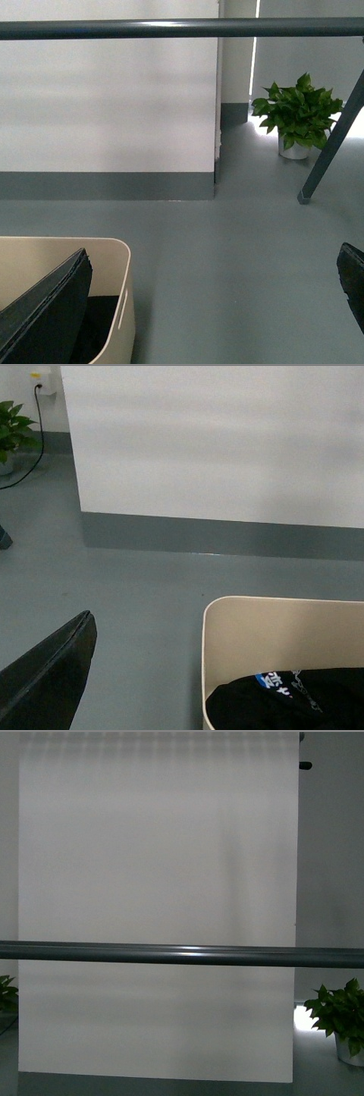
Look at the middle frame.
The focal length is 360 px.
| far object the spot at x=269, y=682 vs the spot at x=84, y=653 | spot at x=269, y=682 |
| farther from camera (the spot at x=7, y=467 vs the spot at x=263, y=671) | spot at x=7, y=467 |
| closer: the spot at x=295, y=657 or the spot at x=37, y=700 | spot at x=37, y=700 |
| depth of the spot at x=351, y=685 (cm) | 59.9 |
